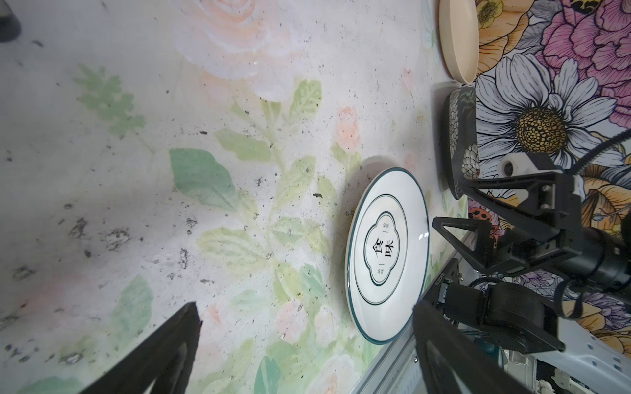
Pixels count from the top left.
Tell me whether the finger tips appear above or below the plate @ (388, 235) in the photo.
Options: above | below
below
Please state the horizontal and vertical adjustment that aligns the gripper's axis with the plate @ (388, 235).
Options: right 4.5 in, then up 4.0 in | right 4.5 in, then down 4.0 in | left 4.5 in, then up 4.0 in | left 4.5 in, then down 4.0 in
right 4.5 in, then down 4.0 in
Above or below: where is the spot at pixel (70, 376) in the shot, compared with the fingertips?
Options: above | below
below
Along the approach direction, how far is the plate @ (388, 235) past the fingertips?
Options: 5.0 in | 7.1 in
7.1 in
